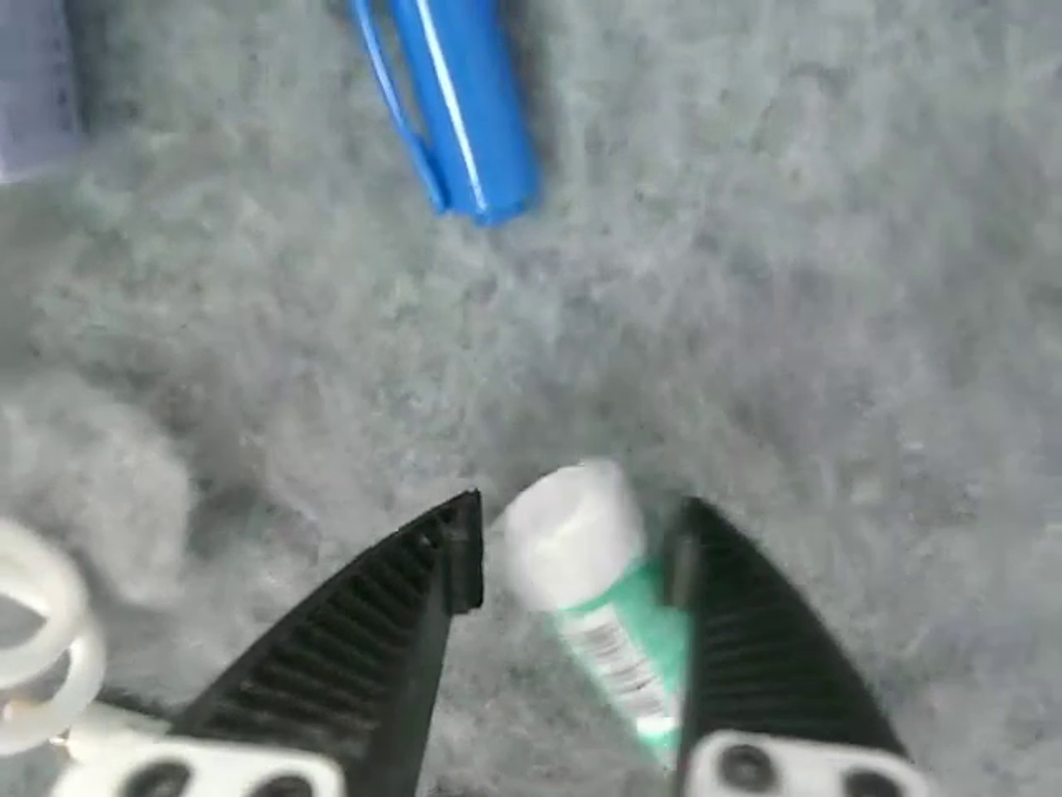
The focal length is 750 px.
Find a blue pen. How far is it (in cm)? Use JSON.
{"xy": [462, 108], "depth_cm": 8.9}
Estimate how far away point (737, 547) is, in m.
0.111
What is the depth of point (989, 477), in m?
0.123
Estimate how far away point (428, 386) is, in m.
0.118
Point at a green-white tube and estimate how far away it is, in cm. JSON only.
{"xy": [584, 588], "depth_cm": 11.2}
